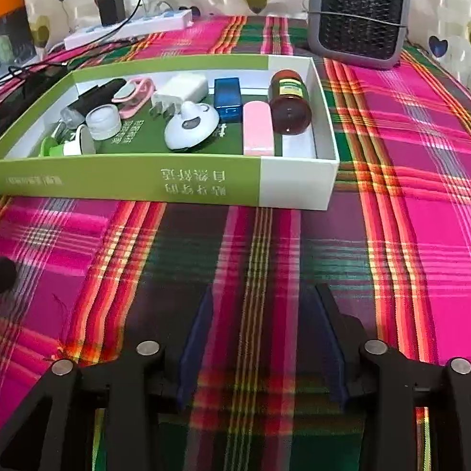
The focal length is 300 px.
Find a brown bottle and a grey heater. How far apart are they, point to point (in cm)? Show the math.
Brown bottle: pixel (288, 98), depth ≈ 17.9 cm
Grey heater: pixel (360, 3), depth ≈ 24.7 cm
Gap in the image plane ≈ 18.4 cm
Depth gap = 24.7 − 17.9 = 6.8 cm
Total distance = √(gap in the image plane² + depth gap²) = √(18.4² + 6.8²) = 19.6 cm
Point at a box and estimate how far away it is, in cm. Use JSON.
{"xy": [184, 178], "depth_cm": 14.4}
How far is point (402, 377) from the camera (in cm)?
6.2
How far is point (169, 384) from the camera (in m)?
0.07
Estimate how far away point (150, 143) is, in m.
0.20
